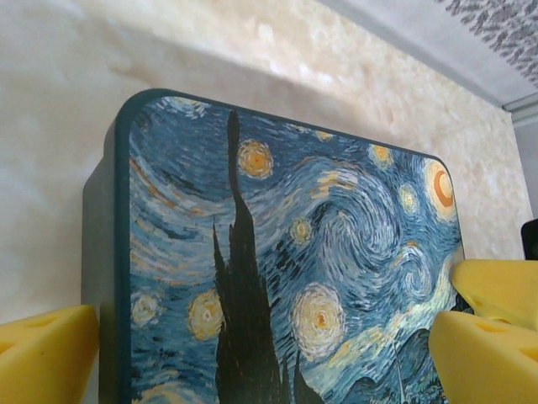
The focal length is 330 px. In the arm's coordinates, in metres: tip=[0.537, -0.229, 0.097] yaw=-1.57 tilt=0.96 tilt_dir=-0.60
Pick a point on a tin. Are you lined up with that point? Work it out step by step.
Tin: at (294, 269)
Going straight down, the gripper lands at: (265, 325)
Error right in the picture ~ 0.010 m
Error up in the picture ~ 0.016 m
Picture right, in the arm's axes = (cos(yaw), sin(yaw)) = (cos(-1.57), sin(-1.57)) = (0.001, -1.000)
Picture up, in the arm's axes = (-sin(yaw), cos(yaw)) = (1.000, 0.001)
Move = error right * picture right + error up * picture up = 0.010 * (0.001, -1.000) + 0.016 * (1.000, 0.001) = (0.016, -0.010) m
Goal = tip + move = (0.537, -0.229) + (0.016, -0.010) = (0.553, -0.239) m
Length of the move = sqrt(0.016**2 + (-0.010)**2) = 0.019 m
Lined up (within 0.02 m)? 0.019 < 0.02, so yes
